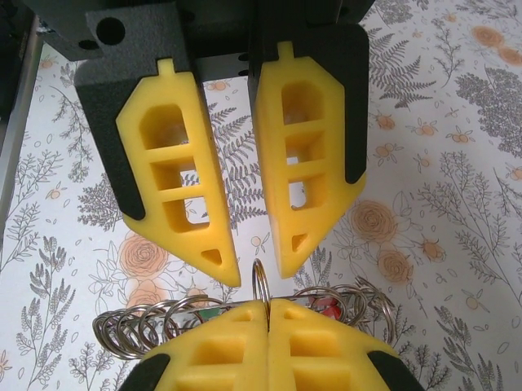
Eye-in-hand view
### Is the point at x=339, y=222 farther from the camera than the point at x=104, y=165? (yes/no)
Yes

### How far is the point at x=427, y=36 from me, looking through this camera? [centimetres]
Roughly 40.3 cm from the viewpoint.

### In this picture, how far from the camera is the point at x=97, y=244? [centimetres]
I'd say 25.7 cm.

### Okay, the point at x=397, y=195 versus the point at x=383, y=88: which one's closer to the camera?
The point at x=397, y=195, I think.

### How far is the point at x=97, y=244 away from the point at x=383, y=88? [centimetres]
~32.9 cm

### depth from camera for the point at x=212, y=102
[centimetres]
Looks like 33.4 cm.

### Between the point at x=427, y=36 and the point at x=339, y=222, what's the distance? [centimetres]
Approximately 29.6 cm.

